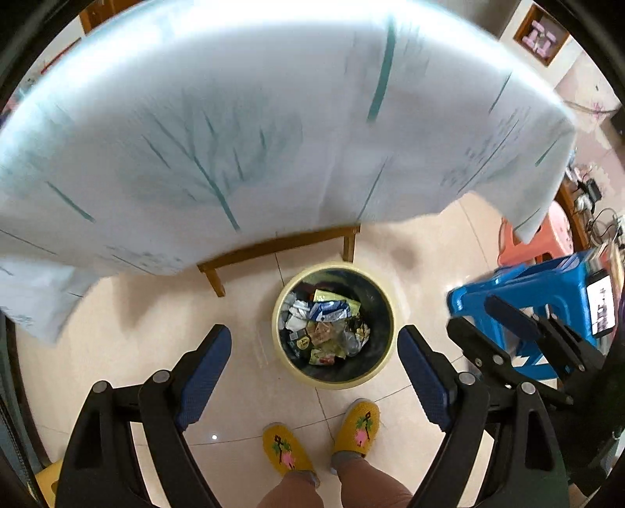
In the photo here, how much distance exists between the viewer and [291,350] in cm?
53.7

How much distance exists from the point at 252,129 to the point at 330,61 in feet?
0.151

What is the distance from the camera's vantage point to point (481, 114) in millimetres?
105

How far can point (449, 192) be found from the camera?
21.4cm

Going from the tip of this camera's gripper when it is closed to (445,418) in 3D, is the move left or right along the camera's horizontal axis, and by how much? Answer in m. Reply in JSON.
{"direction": "right", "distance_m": 0.044}

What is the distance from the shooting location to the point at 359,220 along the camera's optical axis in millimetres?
233

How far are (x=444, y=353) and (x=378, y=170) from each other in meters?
0.726

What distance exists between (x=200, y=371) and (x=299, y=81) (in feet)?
0.393

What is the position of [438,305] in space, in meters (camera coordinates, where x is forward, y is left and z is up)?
(0.706, -0.420, -0.134)

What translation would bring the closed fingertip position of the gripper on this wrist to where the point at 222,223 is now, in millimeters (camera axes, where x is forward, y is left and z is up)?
(34, 64, 65)

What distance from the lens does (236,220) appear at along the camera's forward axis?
16.7cm

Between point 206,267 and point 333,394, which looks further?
point 333,394

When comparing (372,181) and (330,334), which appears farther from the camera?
(330,334)

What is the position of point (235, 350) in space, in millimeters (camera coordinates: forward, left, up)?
(613, 209, -237)

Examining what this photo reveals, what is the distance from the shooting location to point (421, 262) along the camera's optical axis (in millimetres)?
743

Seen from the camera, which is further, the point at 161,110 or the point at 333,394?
the point at 333,394

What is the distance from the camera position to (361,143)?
0.124m

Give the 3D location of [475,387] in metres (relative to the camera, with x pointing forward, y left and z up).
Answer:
(0.062, -0.058, -0.043)

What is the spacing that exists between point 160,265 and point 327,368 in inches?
17.74

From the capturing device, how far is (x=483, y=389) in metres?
0.059

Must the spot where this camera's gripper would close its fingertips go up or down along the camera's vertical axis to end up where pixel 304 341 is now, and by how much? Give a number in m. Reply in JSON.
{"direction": "down", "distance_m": 0.147}

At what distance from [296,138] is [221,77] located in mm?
52

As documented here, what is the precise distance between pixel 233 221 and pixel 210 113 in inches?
3.81

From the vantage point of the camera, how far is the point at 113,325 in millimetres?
578

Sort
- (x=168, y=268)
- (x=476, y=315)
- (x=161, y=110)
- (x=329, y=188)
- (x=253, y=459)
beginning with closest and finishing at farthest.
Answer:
(x=161, y=110) → (x=329, y=188) → (x=168, y=268) → (x=253, y=459) → (x=476, y=315)

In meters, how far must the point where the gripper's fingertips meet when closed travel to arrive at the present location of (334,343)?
0.432

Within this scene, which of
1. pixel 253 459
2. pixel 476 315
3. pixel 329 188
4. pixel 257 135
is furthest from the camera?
pixel 476 315
